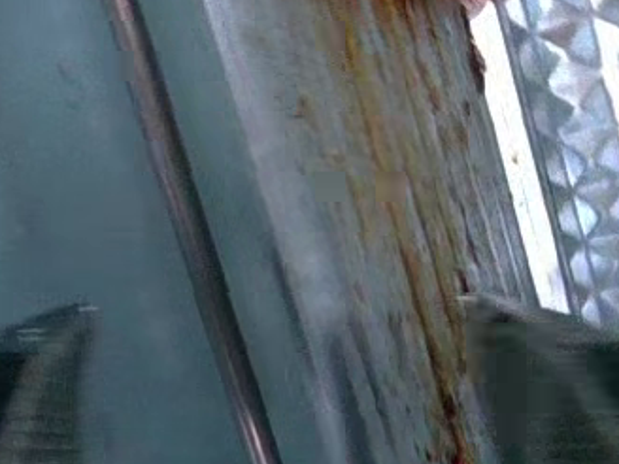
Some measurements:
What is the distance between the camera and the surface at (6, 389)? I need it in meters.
Maybe 0.075 m.

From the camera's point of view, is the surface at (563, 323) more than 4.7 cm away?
yes

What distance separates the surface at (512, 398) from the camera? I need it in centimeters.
Approximately 9.6 cm.

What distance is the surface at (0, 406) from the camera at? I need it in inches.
Maybe 2.9 in.

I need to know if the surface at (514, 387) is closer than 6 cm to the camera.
no

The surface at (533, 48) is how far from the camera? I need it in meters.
The camera is 0.247 m from the surface at (533, 48).

